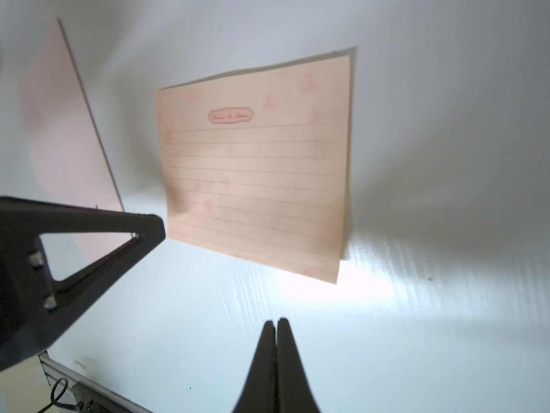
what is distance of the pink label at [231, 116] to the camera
13.9 cm
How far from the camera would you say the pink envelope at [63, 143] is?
23.8 cm
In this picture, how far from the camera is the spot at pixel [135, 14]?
15.5 cm
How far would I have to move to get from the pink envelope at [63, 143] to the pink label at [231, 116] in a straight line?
22.0 cm
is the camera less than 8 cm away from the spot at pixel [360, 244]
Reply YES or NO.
NO
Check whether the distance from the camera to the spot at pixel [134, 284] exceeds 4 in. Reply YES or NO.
YES
